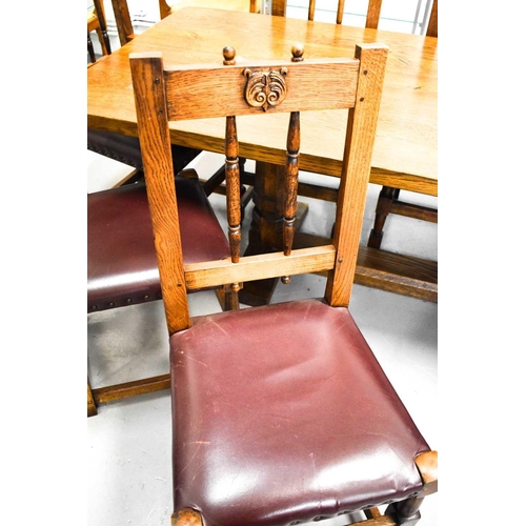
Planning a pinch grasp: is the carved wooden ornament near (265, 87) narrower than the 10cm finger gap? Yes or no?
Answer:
yes
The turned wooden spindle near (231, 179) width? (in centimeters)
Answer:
roughly 2.4cm
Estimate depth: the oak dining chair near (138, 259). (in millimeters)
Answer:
roughly 1533mm
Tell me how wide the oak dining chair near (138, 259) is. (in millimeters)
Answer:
roughly 378mm
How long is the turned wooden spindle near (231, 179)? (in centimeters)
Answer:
roughly 47.0cm
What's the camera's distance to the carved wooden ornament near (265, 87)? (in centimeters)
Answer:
roughly 109.7cm
